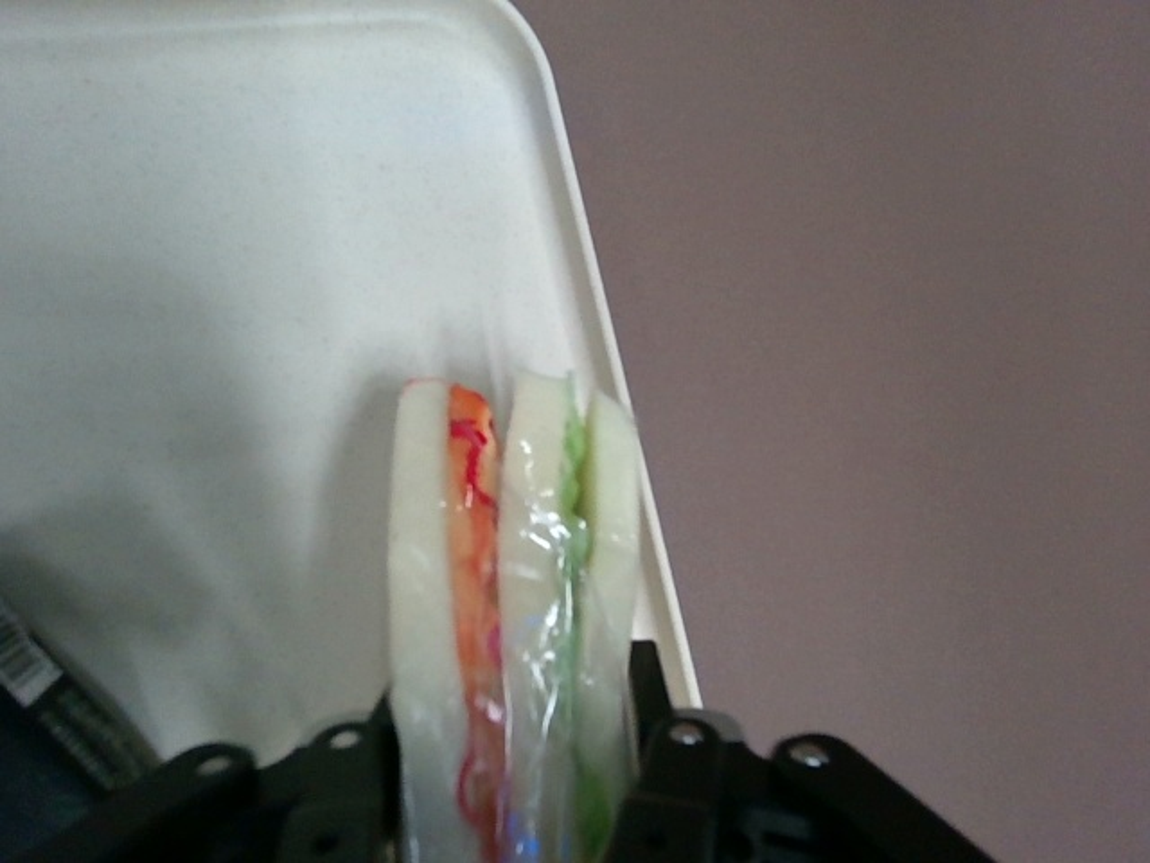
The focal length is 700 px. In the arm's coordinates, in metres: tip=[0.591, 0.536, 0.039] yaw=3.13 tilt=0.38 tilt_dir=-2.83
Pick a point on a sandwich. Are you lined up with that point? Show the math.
Sandwich: at (513, 596)
Spot straight below the gripper: (539, 670)
Error right in the picture ≈ -0.008 m
Error up in the picture ≈ 0.019 m
Picture right, in the arm's axes = (cos(yaw), sin(yaw)) = (cos(3.13), sin(3.13)) = (-1.000, 0.012)
Picture up, in the arm's axes = (-sin(yaw), cos(yaw)) = (-0.012, -1.000)
Move = error right × picture right + error up × picture up = -0.008 × (-1.000, 0.012) + 0.019 × (-0.012, -1.000) = (0.008, -0.019) m
Target = tip + move = (0.591, 0.536) + (0.008, -0.019) = (0.599, 0.517) m
Distance to move = √(0.008² + (-0.019)²) = 0.021 m
Lined up (within 0.02 m)? 0.021 ≥ 0.02, so no
